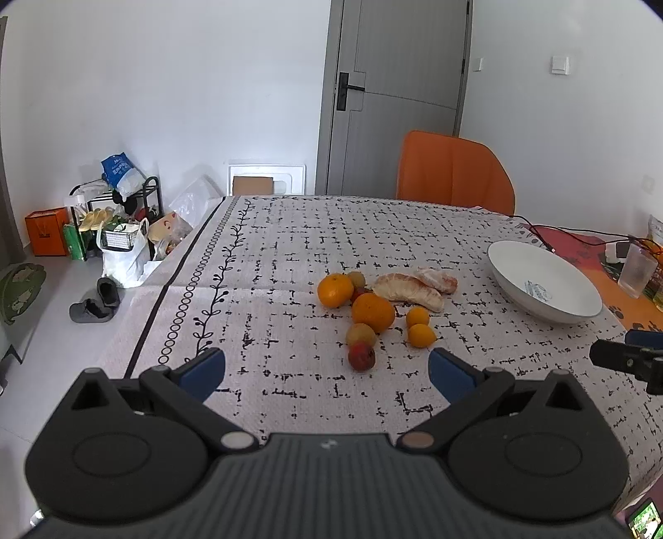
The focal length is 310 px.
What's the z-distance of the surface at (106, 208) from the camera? Approximately 1567 millimetres.
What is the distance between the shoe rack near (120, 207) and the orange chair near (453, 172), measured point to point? About 1811 millimetres apart.
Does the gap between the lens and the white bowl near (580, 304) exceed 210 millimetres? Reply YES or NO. YES
